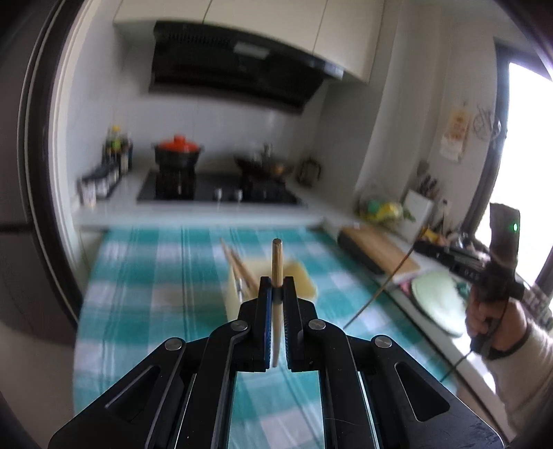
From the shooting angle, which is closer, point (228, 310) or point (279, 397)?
point (279, 397)

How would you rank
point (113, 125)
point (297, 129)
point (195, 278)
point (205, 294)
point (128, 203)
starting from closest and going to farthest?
point (205, 294)
point (195, 278)
point (128, 203)
point (113, 125)
point (297, 129)

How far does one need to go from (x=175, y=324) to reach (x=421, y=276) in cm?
80.6

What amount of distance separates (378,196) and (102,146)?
4.670 feet

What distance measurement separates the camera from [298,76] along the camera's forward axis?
3.012ft

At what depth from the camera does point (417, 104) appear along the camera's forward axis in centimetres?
81.6

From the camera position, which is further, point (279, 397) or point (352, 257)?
point (352, 257)

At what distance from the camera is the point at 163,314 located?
40.2 centimetres

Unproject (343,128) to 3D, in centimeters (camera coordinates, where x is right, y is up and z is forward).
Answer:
(40.3, 59.0, 111.2)

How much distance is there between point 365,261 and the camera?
0.727 metres

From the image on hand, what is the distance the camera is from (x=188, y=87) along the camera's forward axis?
0.837 meters

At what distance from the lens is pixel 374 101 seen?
0.889 m

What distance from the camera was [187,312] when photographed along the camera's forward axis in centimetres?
42.8

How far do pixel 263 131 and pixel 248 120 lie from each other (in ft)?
0.399

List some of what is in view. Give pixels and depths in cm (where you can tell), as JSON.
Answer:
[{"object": "light wooden chopstick", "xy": [277, 263]}, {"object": "green plate", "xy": [437, 301], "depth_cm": 53.3}]

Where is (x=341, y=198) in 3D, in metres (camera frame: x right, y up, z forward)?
(0.381, 0.174, 1.164)

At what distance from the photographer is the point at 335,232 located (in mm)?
890

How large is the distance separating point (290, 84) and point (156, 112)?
742 mm
